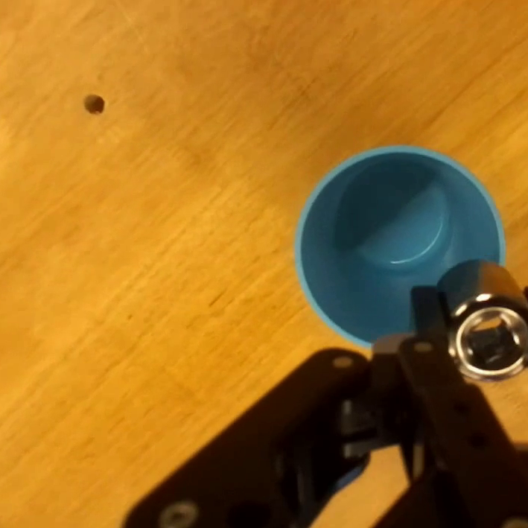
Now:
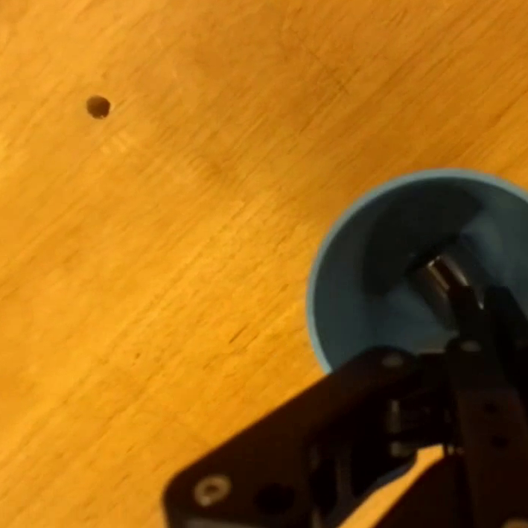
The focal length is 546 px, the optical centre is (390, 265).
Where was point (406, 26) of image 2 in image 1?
[356, 44]
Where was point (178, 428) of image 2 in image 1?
[165, 377]
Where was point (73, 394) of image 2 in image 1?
[73, 349]
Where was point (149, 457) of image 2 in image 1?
[139, 402]
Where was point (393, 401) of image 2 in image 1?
on the gripper
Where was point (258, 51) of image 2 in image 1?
[233, 61]
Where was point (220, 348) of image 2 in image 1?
[201, 310]
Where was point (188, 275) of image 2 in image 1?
[173, 248]
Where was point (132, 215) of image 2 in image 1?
[124, 197]
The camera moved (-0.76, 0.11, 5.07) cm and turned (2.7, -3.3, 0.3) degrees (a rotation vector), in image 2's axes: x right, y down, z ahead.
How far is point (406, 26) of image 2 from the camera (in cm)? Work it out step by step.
In image 1: (356, 44)
Lens distortion: small
With the camera's turn undone = (356, 44) rotated by (-2.7, 3.3, -0.3) degrees = (387, 74)
Disparity in y = 74 - 26 = 48 px
Pixels from centre = 74 - 265 = -191 px
Depth = (focal length * move down - pixels from centre * move ahead) / disparity = (546 * 0.11 - (-191) * 5.07) / 48 = (60.06 - (-968.37)) / 48 = 1028.43 / 48 = 21.4 cm
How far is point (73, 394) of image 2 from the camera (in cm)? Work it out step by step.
In image 1: (73, 349)
Lens distortion: small
With the camera's turn undone = (73, 349) rotated by (-2.7, 3.3, -0.3) degrees = (112, 374)
Disparity in x = 112 - 73 = 39 px
Pixels from centre = 112 - 390 = -278 px
Depth = (focal length * move right - pixels from centre * move ahead) / disparity = (546 * (-0.76) - (-278) * 5.07) / 39 = (-414.96 - (-1409.46)) / 39 = 994.5 / 39 = 25.5 cm
